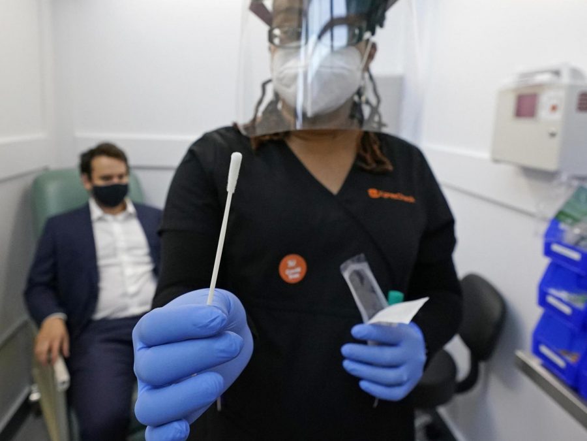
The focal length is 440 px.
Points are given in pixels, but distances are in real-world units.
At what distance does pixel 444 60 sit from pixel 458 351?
1.17m

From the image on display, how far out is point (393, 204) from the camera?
74 centimetres

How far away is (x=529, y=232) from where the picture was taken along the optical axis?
4.17 feet

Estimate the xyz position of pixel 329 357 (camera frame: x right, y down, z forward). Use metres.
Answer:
(0.06, 0.22, 0.71)

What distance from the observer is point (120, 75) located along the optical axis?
2.09 meters

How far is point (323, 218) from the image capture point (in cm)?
71

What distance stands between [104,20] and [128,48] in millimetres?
160

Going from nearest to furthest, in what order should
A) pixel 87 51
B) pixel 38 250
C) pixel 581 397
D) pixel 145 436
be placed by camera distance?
pixel 145 436 < pixel 581 397 < pixel 38 250 < pixel 87 51

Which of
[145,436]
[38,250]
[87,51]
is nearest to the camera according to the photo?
[145,436]

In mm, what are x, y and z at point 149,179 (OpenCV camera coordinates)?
(-711, -203, 2191)

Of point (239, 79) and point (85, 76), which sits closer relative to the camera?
point (239, 79)

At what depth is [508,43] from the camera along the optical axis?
1381 millimetres

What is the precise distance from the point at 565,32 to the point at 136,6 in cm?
175

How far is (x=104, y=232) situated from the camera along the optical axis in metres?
1.66

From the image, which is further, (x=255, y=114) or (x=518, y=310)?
(x=518, y=310)

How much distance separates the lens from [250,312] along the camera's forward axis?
702mm

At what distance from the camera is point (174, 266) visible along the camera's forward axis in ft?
2.02

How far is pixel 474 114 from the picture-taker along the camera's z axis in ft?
5.20

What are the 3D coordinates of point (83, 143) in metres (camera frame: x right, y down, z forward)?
(-1.01, -0.37, 2.14)

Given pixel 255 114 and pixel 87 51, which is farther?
pixel 87 51

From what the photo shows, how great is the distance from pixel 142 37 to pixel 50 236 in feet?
3.40

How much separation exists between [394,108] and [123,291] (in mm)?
1184

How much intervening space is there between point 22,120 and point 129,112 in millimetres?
474
